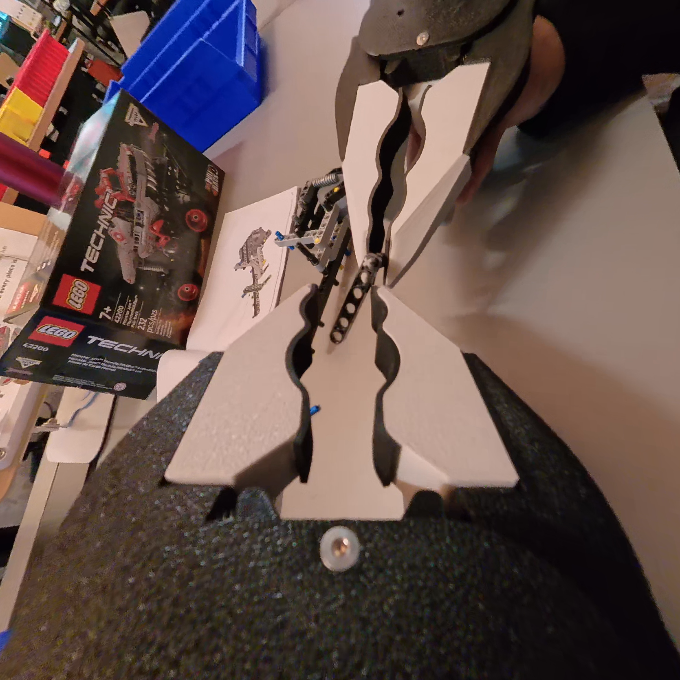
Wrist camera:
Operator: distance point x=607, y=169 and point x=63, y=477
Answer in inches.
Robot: 26.3in
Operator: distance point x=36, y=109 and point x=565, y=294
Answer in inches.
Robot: 88.3in
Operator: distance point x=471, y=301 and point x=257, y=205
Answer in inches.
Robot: 11.3in
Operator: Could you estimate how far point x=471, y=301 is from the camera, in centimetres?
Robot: 22.2cm
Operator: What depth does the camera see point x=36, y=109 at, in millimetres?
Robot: 1468mm
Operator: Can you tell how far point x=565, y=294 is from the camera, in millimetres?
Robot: 193mm
